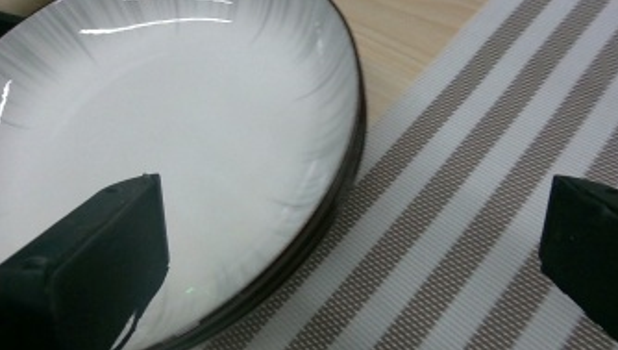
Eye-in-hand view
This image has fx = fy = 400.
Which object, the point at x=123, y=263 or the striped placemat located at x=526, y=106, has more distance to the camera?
That's the striped placemat located at x=526, y=106.
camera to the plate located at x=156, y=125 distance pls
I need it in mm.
Roughly 201 millimetres.
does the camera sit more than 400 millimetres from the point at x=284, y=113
Nope
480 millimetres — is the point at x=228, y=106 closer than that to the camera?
Yep
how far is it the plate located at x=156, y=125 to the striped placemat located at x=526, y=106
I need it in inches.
6.9 inches or so.
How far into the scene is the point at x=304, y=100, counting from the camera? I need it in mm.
Close to 180 millimetres.
